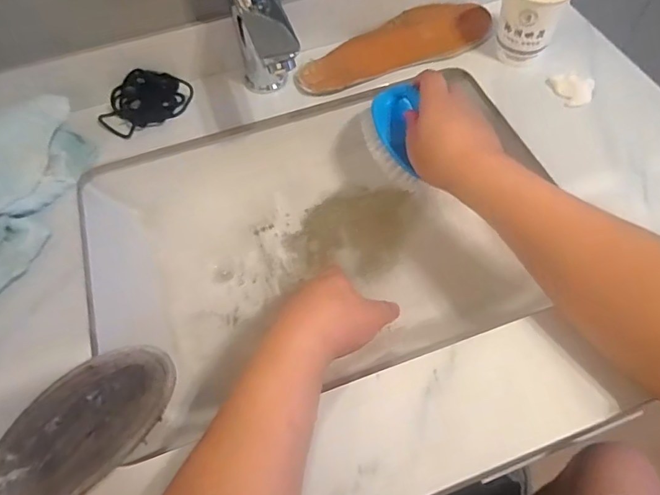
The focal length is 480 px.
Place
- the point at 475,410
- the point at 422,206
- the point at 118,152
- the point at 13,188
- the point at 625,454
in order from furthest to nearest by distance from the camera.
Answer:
1. the point at 625,454
2. the point at 422,206
3. the point at 118,152
4. the point at 13,188
5. the point at 475,410

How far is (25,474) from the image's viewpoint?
34.6 cm

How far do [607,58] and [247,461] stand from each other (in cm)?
56.5

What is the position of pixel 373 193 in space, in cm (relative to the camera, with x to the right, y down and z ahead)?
(5.3, -6.6, 57.9)

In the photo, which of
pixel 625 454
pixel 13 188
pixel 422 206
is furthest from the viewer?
pixel 625 454

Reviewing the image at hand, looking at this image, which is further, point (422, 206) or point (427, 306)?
point (422, 206)

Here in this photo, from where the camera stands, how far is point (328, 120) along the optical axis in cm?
56.7

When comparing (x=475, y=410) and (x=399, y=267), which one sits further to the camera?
(x=399, y=267)

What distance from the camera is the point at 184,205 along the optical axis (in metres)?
0.512

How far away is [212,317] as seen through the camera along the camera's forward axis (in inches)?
19.75

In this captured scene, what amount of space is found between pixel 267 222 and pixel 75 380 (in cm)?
25.3

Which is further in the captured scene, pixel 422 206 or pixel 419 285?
pixel 422 206

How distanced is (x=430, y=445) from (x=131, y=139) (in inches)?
16.61

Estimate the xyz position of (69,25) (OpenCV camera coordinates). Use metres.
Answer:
(-0.264, -0.225, 0.490)

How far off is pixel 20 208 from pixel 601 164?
55.5 cm

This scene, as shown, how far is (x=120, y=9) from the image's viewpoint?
1.644 feet

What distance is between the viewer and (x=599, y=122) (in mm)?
492

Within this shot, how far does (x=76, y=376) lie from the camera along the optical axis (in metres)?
0.384

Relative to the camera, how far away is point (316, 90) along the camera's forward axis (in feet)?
1.743

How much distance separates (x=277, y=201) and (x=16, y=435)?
0.326 meters

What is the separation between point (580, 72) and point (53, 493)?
0.629 m

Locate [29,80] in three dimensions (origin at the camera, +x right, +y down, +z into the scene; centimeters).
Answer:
(-30.4, -16.8, 49.0)

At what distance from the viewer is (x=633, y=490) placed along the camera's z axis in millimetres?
601
